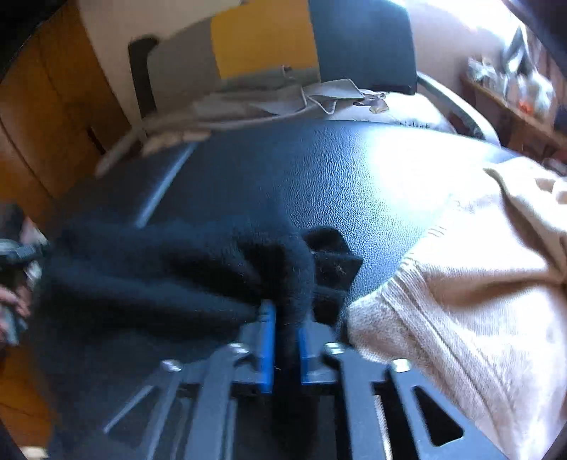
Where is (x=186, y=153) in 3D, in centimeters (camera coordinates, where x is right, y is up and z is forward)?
(-17.5, 17.1, 33.8)

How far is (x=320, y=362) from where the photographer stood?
0.072m

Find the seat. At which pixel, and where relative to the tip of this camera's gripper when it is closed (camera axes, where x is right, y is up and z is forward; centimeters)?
(337,177), offset (5.7, 11.2, 9.0)

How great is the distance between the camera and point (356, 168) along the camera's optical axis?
0.222 m

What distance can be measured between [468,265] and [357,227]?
10.0cm

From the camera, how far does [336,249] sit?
0.165 metres

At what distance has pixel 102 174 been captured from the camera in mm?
460

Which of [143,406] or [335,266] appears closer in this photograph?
[143,406]

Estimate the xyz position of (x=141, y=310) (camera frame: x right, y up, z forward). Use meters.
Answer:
(-0.104, -0.046, 0.130)

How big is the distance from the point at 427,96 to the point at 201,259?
84.8 centimetres

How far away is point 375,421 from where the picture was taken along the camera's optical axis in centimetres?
4.0

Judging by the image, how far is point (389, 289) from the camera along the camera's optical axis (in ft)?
0.405

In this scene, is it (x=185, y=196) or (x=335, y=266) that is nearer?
(x=335, y=266)

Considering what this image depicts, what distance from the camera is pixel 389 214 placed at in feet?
0.589

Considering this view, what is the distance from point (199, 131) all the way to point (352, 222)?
636mm

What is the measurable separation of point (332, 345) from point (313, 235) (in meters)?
0.103

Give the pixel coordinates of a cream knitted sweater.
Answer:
(478, 283)

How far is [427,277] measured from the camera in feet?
0.377

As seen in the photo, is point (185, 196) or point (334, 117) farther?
point (334, 117)
